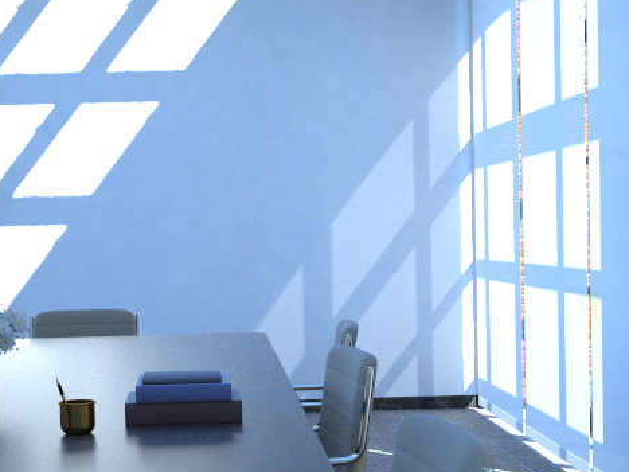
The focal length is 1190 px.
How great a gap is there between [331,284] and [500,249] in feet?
4.35

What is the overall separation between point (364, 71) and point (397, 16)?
447 millimetres

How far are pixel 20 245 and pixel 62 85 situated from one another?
1164 millimetres

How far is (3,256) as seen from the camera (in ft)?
27.2

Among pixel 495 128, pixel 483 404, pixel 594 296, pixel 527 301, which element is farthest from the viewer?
pixel 483 404

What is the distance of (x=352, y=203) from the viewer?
8.48m

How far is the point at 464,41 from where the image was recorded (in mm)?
8546

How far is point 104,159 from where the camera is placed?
27.4 feet

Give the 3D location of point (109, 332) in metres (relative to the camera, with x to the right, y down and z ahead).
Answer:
(-1.02, 0.48, 5.89)

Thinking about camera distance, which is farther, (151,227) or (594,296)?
(151,227)

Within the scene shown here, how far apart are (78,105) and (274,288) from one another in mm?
1891

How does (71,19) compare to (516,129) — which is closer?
(516,129)

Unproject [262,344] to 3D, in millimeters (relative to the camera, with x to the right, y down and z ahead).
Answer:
(-221, 463, 5048)

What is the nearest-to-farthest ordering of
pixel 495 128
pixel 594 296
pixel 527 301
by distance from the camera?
pixel 594 296
pixel 527 301
pixel 495 128

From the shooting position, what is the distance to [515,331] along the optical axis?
24.3ft

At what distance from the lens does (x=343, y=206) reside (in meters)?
8.48

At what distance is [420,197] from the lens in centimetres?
853

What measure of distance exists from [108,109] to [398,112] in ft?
6.72

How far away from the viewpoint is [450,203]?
336 inches

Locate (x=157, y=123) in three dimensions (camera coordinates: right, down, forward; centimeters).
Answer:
(-111, -80, 837)

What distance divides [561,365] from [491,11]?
102 inches

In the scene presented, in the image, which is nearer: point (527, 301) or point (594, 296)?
point (594, 296)

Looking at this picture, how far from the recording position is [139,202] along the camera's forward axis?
27.4ft
